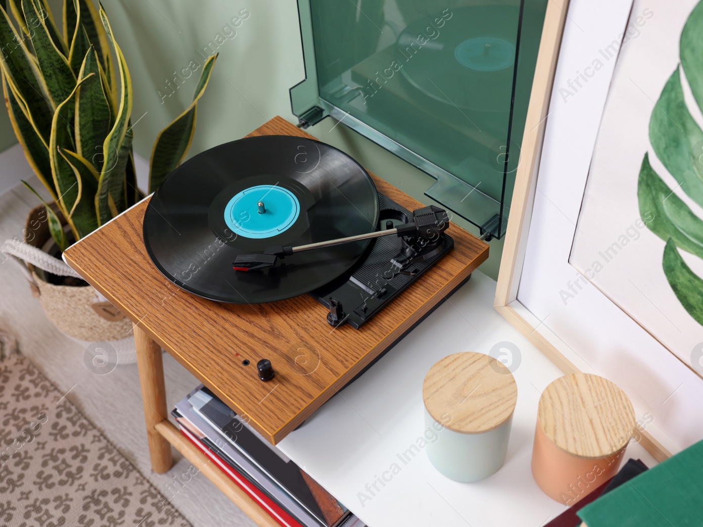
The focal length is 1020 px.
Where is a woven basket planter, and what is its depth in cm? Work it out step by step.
Position in the image: (75, 297)
Edge pixels: (24, 230), (125, 362)
Size in the image = √((125 - 24)² + (362 - 230)²) = 166 px
True size ≈ 27.9 cm
Distance = focal length · true size / size in the image = 1020 · 27.9 / 166 = 171.4 cm
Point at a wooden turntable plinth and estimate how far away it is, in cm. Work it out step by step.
Position in the image: (251, 327)
Edge pixels: (71, 266), (484, 259)
Size in the image = √((484 - 71)² + (266 - 259)²) = 413 px
True size ≈ 48.5 cm
Distance = focal length · true size / size in the image = 1020 · 48.5 / 413 = 119.8 cm
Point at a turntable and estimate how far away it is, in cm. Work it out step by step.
Position in the image: (284, 288)
Edge pixels: (112, 301), (484, 243)
Size in the image = √((484 - 112)² + (301 - 243)²) = 376 px
True size ≈ 45.2 cm
Distance = focal length · true size / size in the image = 1020 · 45.2 / 376 = 122.6 cm
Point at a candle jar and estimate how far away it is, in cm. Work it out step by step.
Position in the image: (579, 435)
Edge pixels: (558, 499), (600, 377)
Size in the image = √((600 - 558)² + (499 - 377)²) = 129 px
True size ≈ 13.6 cm
Distance = focal length · true size / size in the image = 1020 · 13.6 / 129 = 107.5 cm
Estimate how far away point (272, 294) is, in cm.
118.7
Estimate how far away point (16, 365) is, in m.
1.835
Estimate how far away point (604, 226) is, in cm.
105.9
